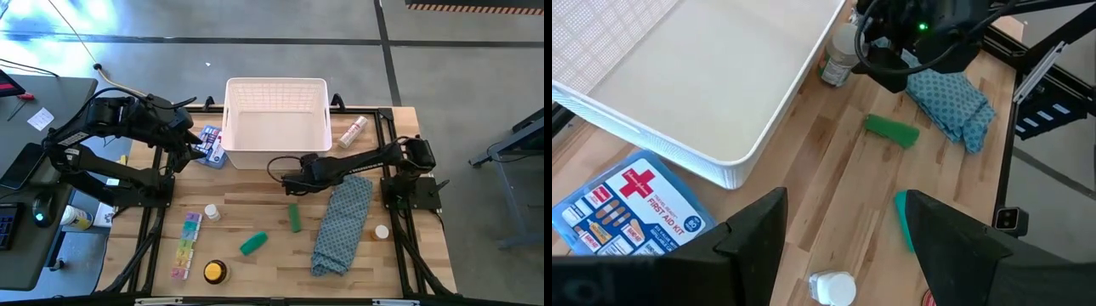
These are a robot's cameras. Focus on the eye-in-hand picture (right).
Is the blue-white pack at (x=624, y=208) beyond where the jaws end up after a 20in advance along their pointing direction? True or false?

false

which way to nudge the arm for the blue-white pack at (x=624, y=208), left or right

Going by the photo, left.

